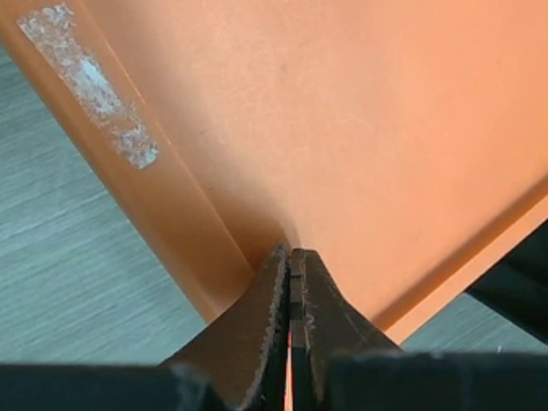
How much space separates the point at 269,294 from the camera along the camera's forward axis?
0.359 feet

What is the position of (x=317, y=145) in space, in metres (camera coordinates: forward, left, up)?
(0.142, -0.010, 0.014)

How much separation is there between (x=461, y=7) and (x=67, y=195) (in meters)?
0.188

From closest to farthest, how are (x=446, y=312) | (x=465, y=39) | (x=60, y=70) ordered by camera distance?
1. (x=60, y=70)
2. (x=465, y=39)
3. (x=446, y=312)

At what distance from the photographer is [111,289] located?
30.1 centimetres

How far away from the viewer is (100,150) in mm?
118

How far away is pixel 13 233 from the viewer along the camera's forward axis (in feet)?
0.886

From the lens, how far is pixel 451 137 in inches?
6.36

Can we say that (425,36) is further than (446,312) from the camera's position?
No

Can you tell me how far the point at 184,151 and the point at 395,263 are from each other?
0.235ft

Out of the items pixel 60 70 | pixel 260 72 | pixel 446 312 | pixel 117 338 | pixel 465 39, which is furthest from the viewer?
pixel 446 312

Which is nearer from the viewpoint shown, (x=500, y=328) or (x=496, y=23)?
(x=496, y=23)

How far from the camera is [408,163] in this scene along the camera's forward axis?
15.8cm

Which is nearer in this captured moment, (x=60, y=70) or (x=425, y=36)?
(x=60, y=70)

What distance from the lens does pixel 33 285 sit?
283 millimetres

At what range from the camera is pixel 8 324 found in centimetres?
28.5

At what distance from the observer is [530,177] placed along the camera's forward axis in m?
0.184

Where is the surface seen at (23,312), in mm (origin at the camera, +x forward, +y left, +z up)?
(286, 109, -46)

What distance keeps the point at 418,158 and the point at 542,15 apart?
0.050 m

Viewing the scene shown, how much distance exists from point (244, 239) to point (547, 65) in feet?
0.314

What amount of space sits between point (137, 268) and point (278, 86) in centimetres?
19.1

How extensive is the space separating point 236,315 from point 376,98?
0.068 meters

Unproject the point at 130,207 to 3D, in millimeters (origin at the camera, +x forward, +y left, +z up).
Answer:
(126, 28, 0)
